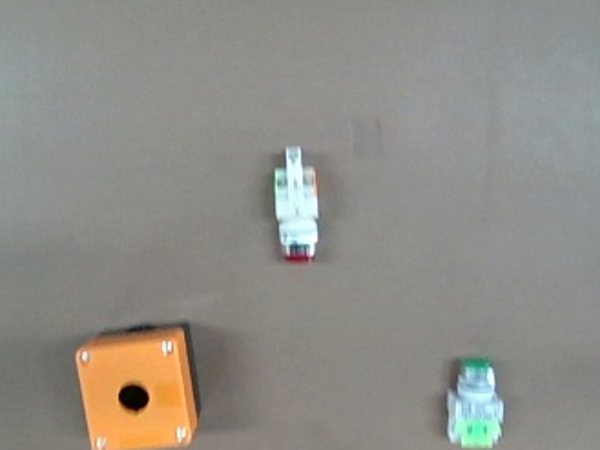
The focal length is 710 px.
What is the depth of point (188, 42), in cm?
52.2
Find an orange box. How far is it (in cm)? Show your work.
Position in the image: (137, 372)
Edge pixels: (83, 396), (194, 382)
Size in the image = sqrt((194 - 83)^2 + (396 - 382)^2) = 112 px
Actual size: about 7.7 cm
Depth = focal length * actual size / size in the image = 710 * 7.7 / 112 = 48.8 cm
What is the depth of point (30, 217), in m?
0.537
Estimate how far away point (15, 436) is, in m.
0.560
